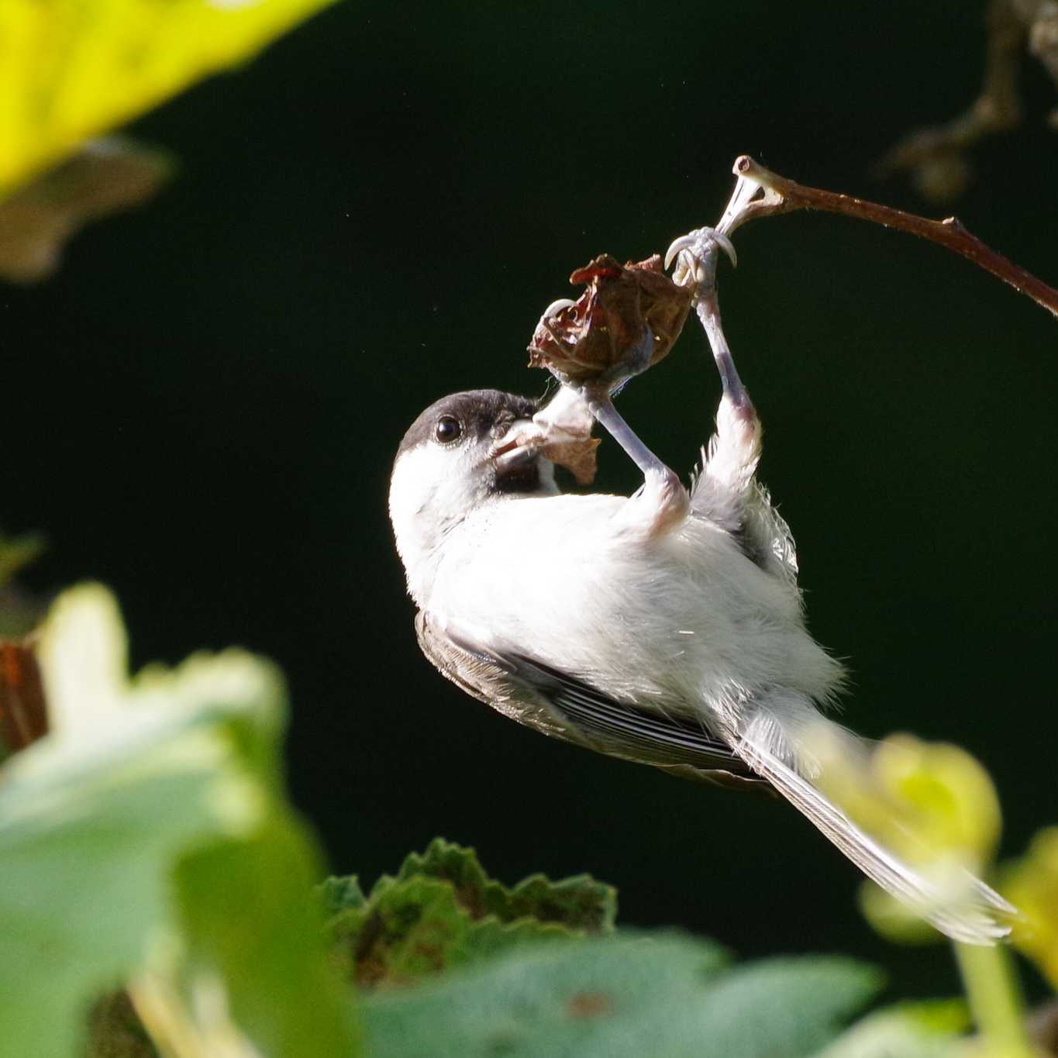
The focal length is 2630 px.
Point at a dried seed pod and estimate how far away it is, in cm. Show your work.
Pixel: (610, 319)
Opposite edges: (529, 363), (677, 284)
Apparent size = sqrt((677 - 529)^2 + (363 - 284)^2) = 168 px
True size: about 2.1 cm
Distance = focal length * true size / apparent size = 2630 * 2.1 / 168 = 32.9 cm
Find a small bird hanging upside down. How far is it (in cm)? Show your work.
Pixel: (639, 603)
Opposite edges: (435, 406), (994, 939)
Apparent size = sqrt((994 - 435)^2 + (939 - 406)^2) = 772 px
True size: about 11.8 cm
Distance = focal length * true size / apparent size = 2630 * 11.8 / 772 = 40.2 cm
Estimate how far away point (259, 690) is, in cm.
17.4
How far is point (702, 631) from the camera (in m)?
0.396
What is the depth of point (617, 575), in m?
0.399
